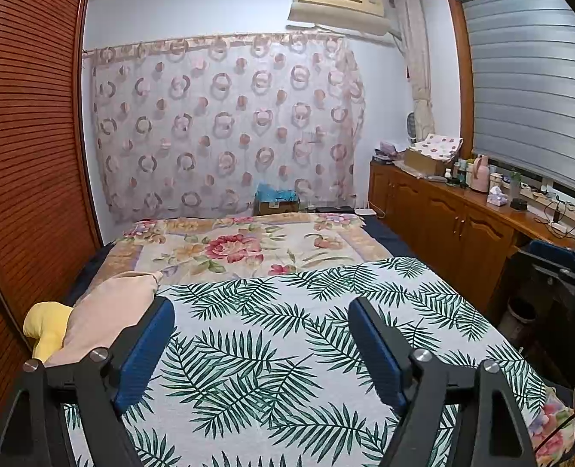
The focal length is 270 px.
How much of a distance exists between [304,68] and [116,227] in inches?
83.83

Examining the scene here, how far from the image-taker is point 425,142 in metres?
1.869

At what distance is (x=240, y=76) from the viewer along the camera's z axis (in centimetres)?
179.1

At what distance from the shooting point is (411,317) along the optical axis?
1.288 ft

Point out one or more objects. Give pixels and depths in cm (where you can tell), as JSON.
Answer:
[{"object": "yellow garment", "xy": [46, 327], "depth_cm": 34.0}, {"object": "slatted wooden wardrobe", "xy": [10, 138]}, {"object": "beige garment", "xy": [108, 310], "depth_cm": 34.7}, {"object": "floral blanket", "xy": [241, 245], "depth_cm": 123.4}, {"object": "patterned curtain", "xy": [224, 126], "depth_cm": 192.4}, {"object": "wooden cabinet", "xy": [452, 220], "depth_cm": 142.5}]

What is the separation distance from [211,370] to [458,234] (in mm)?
1582

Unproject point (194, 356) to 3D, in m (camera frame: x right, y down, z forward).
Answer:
(-0.121, 0.167, 0.313)

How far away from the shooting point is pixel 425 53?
1647 mm

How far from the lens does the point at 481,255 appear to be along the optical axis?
119.6cm

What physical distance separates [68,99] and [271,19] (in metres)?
1.689

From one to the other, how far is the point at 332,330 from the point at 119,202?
86.18 inches

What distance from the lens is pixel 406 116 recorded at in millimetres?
2204

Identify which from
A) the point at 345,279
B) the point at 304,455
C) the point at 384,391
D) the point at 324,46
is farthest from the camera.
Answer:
the point at 324,46

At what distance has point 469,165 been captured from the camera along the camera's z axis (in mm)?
1508

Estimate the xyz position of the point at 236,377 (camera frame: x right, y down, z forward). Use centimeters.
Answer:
(-6.0, 17.9, 29.0)

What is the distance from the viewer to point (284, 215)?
164.4 centimetres

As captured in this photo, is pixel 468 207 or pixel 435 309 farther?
pixel 468 207

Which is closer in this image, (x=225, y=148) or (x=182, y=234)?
(x=182, y=234)
